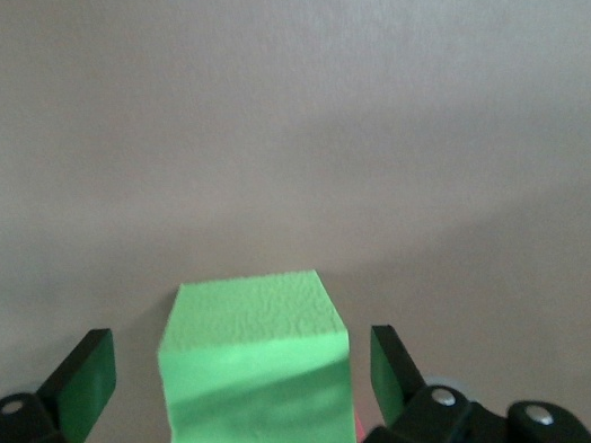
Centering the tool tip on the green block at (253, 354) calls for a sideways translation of 4 millimeters right.
